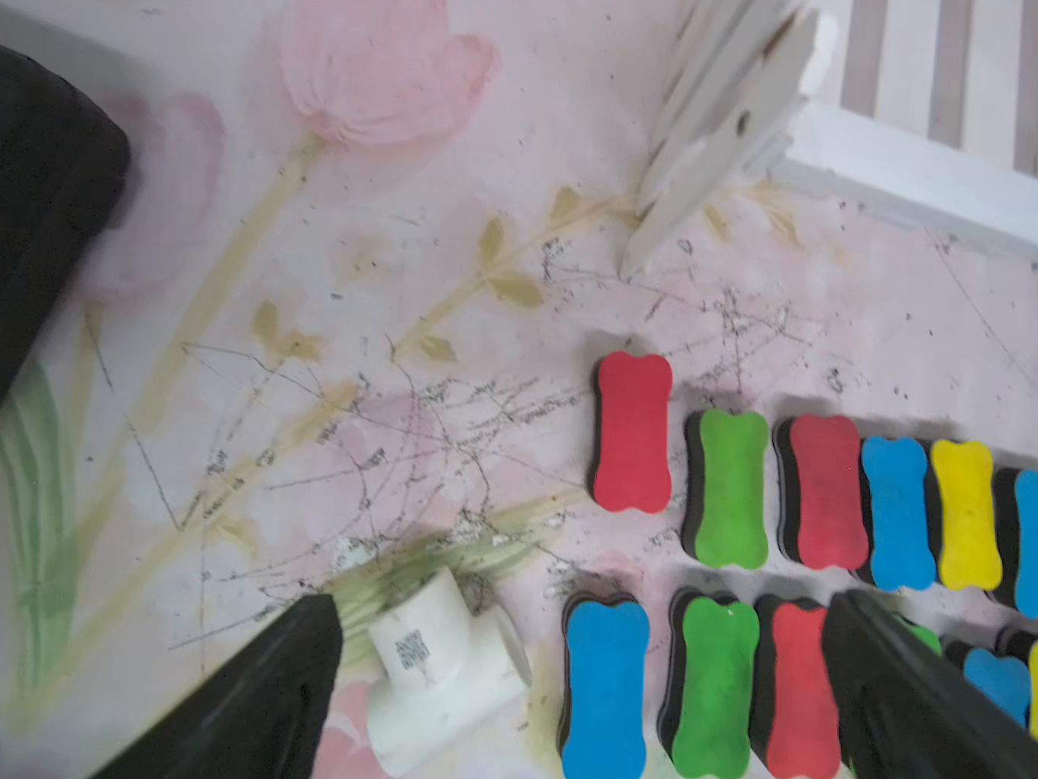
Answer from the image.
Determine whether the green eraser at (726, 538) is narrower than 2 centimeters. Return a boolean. false
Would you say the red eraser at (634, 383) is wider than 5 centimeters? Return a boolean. false
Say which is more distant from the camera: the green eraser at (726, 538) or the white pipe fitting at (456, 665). the green eraser
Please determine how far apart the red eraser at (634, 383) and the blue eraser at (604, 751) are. about 15.4 centimeters
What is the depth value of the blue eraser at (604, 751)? about 22.9 centimeters
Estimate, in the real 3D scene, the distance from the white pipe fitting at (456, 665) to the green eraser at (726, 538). about 13.1 centimeters
